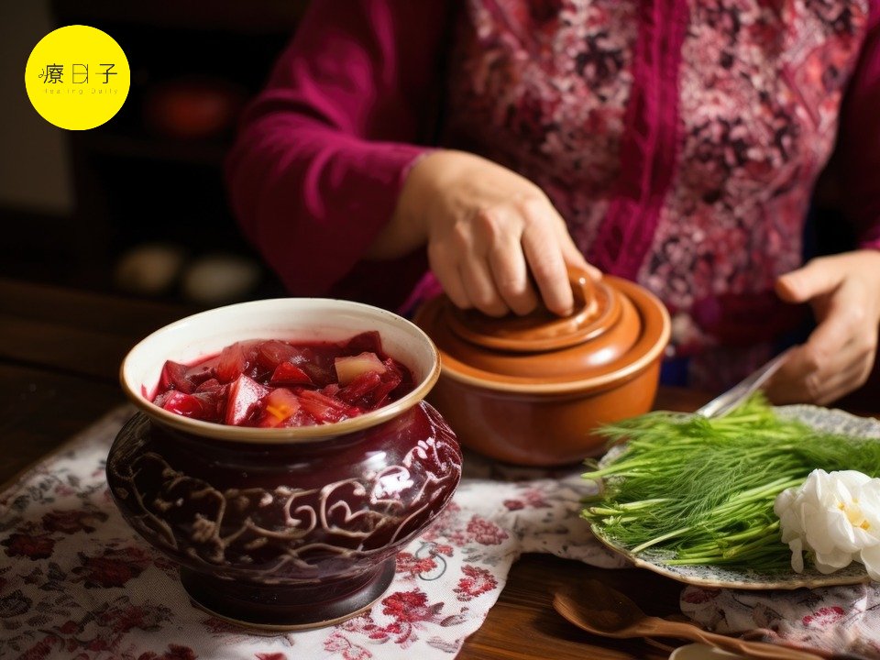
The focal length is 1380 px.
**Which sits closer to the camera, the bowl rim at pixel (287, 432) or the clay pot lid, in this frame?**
the bowl rim

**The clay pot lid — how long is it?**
about 0.176 meters

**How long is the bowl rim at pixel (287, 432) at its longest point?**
about 0.183 meters

